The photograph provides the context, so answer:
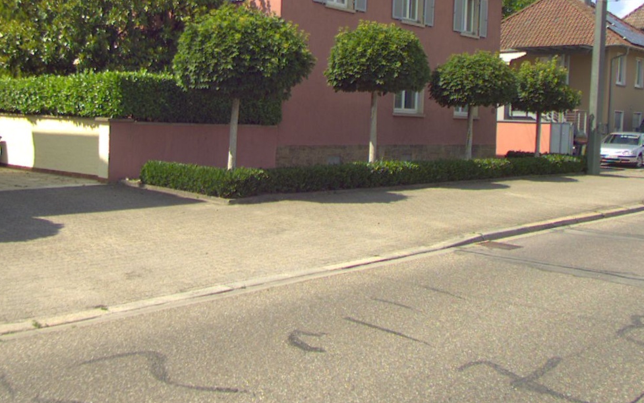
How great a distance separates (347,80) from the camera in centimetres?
1607

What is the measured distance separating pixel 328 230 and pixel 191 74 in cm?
415

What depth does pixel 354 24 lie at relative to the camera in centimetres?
1939

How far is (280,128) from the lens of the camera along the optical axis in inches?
687

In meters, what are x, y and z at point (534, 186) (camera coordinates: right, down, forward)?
(5.16, -0.43, 17.66)

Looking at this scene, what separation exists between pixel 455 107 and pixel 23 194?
660 inches

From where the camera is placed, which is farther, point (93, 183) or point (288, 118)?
point (288, 118)

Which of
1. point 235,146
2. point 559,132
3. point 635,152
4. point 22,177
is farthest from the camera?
point 559,132

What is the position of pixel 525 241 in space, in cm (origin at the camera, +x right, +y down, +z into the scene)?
(283, 51, 1024)

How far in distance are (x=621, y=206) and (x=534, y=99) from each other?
30.1 feet

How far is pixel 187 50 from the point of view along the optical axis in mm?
11783

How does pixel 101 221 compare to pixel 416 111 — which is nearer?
pixel 101 221

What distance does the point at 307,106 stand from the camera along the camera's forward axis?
59.6 feet

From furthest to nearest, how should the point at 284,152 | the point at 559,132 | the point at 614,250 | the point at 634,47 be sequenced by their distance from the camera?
the point at 634,47
the point at 559,132
the point at 284,152
the point at 614,250

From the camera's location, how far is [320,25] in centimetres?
1820

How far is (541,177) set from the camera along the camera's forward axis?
20.7 m

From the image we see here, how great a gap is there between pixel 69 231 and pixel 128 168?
5.89 metres

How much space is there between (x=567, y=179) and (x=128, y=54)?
1290cm

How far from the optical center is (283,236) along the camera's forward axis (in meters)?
9.01

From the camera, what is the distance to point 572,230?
37.5 feet

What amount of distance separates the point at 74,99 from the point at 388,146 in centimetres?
1050

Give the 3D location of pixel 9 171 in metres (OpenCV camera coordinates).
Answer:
(-8.02, -0.67, 15.83)
